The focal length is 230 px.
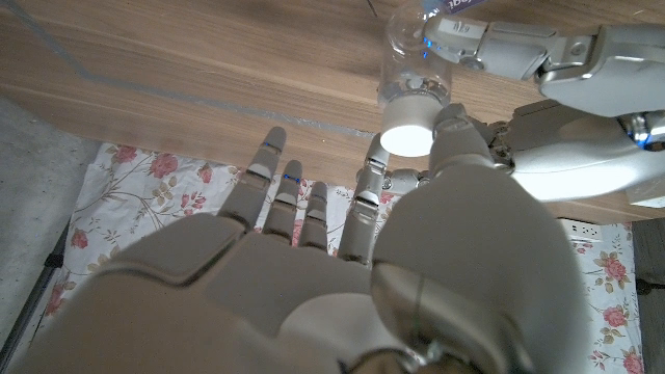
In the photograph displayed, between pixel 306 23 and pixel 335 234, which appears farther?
pixel 335 234

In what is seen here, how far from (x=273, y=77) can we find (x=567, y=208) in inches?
30.96

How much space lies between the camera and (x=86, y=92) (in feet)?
1.24

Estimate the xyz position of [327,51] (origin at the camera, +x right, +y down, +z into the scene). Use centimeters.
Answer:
(-1.0, -14.8, 25.7)

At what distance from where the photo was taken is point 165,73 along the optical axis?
317mm

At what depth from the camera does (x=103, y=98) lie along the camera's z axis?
1.264 feet

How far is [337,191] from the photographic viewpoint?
0.65m

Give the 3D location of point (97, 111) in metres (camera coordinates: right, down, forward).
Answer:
(-0.445, -0.143, 0.427)

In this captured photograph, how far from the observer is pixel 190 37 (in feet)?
0.85

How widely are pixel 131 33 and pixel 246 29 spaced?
142 millimetres

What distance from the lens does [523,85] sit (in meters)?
0.27

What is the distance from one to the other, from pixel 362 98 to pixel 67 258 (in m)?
0.70

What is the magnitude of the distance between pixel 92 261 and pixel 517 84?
0.83 m

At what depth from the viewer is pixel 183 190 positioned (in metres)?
0.58

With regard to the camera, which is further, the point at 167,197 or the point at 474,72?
the point at 167,197

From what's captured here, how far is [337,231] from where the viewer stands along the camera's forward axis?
628mm

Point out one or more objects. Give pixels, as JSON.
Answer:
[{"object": "white cap", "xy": [408, 130]}, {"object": "medicine bottle", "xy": [408, 47]}]

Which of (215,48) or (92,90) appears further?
(92,90)
